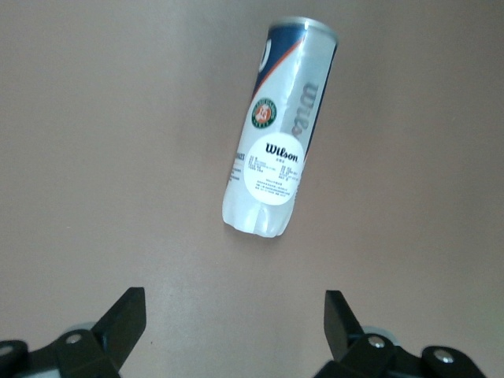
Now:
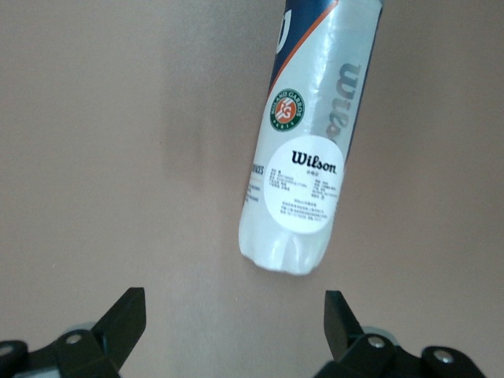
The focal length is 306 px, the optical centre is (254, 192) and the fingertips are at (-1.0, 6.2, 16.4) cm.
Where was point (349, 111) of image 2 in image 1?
[309, 117]
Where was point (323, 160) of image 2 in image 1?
[288, 151]
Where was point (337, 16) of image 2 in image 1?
[303, 48]
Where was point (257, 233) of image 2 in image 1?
[237, 204]
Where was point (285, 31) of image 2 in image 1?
[266, 55]
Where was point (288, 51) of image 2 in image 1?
[267, 70]
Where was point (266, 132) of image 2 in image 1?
[248, 129]
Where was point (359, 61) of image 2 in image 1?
[318, 82]
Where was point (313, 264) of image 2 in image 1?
[278, 229]
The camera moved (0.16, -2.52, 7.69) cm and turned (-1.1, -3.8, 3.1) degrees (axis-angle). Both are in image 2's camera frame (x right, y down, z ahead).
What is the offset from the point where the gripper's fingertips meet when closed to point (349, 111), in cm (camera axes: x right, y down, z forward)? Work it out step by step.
Match in image 1: (309, 117)
Lens distortion: small
With the camera's turn undone = (309, 117) rotated by (1.1, 3.8, -3.1) degrees = (326, 106)
Parallax in x = 326 - 349 = -23 px
Pixels from centre = 326 - 254 = 72 px
Depth = (focal length * move right - pixels from centre * move ahead) / parallax = (306 * 0.16 - 72 * 7.69) / (-23) = (48.96 - 553.68) / (-23) = -504.72 / (-23) = 21.9 cm
Right of the camera = (x - centre x) * depth / focal length = (349 - 254) * 21.9 / 306 = 6.8 cm
Down from the camera = (y - centre y) * depth / focal length = (111 - 192) * 21.9 / 306 = -5.8 cm
Offset = (right, down, depth) - fingertips = (6.8, -5.8, 21.9) - (-1.0, 6.2, 16.4) = (7.8, -12.0, 5.5) cm
Between the fingers? no
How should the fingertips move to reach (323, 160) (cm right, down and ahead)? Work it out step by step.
Match in image 1: (288, 151)
Lens distortion: small
With the camera's turn undone = (288, 151) rotated by (1.1, 3.8, -3.1) degrees = (306, 142)
Parallax in y = 142 - 160 = -18 px
Pixels from centre = 142 - 192 = -50 px
Depth = (focal length * move down - pixels from centre * move ahead) / parallax = (306 * (-2.52) - (-50) * 7.69) / (-18) = (-771.12 - (-384.5)) / (-18) = -386.62 / (-18) = 21.5 cm
Right of the camera = (x - centre x) * depth / focal length = (323 - 254) * 21.5 / 306 = 4.8 cm
Down from the camera = (y - centre y) * depth / focal length = (160 - 192) * 21.5 / 306 = -2.2 cm
Offset = (right, down, depth) - fingertips = (4.8, -2.2, 21.5) - (-1.0, 6.2, 16.4) = (5.8, -8.4, 5.1) cm
Between the fingers? no
